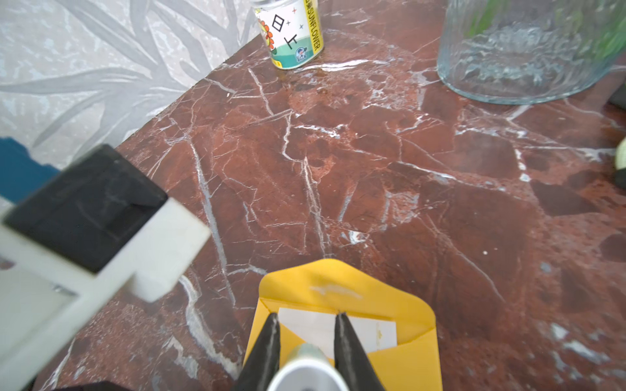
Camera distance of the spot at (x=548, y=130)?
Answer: approx. 0.164 m
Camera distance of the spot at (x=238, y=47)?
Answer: approx. 0.454 m
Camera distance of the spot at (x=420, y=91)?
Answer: approx. 0.222 m
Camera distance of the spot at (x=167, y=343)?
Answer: approx. 0.157 m
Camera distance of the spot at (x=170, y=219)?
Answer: approx. 0.079 m
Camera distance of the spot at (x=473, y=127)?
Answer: approx. 0.183 m
